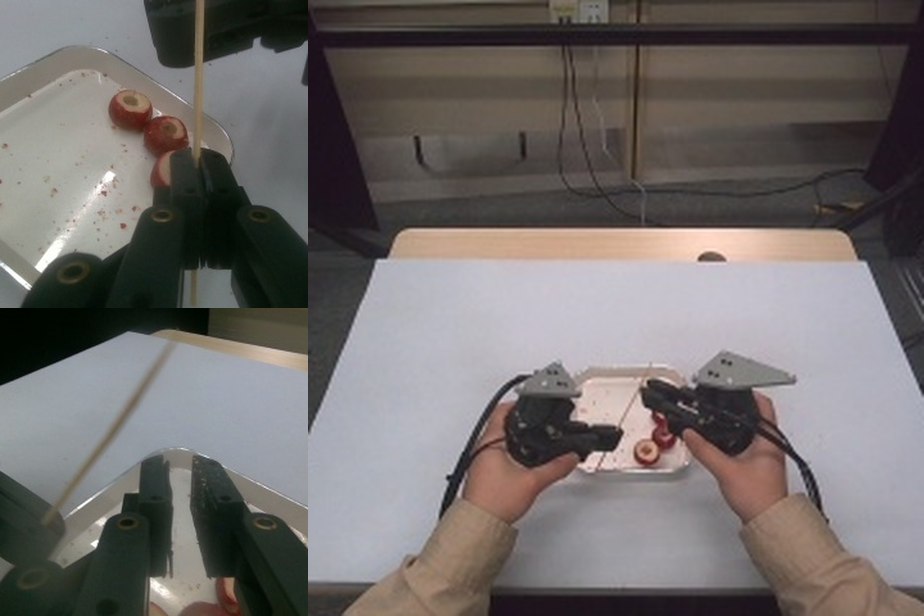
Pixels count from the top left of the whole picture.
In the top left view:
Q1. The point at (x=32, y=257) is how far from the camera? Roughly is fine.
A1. 141 millimeters

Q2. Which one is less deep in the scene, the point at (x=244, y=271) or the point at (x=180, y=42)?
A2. the point at (x=244, y=271)

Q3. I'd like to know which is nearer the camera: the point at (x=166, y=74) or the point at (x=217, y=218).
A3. the point at (x=217, y=218)

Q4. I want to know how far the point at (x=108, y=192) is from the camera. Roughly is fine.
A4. 169 millimeters

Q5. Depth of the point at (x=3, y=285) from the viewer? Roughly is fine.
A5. 134 millimeters

